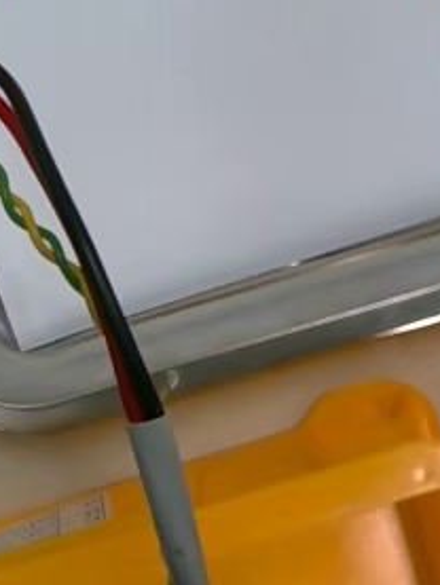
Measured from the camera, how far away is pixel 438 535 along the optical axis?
0.284 meters

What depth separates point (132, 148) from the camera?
0.267m

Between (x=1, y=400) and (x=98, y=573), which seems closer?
(x=98, y=573)

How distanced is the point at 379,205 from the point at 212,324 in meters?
0.068

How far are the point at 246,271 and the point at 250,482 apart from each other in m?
0.072

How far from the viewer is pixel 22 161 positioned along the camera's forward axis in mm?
265

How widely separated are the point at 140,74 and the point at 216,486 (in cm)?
12.9

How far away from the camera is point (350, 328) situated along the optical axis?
258 millimetres

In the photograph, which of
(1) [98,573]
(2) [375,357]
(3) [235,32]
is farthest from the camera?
(2) [375,357]

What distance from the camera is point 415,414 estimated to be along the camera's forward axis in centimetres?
28.1

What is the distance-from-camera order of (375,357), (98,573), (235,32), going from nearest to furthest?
(98,573)
(235,32)
(375,357)

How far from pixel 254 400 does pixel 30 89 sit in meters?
0.129

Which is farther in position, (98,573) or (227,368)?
(227,368)

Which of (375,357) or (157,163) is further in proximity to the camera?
(375,357)

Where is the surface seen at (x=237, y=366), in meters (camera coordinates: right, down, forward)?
(0.005, 0.023, 0.260)

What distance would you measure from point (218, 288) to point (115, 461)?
0.073 metres

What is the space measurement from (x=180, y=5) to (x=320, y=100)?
0.054 meters

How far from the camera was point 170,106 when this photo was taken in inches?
10.41

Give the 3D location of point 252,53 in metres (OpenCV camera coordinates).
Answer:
(0.010, -0.076, 0.262)

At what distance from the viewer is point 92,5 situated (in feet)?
0.835

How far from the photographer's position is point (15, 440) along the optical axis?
293mm

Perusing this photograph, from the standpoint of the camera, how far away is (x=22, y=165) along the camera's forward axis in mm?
266

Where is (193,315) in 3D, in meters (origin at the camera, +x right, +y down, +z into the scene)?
(-0.009, 0.007, 0.277)
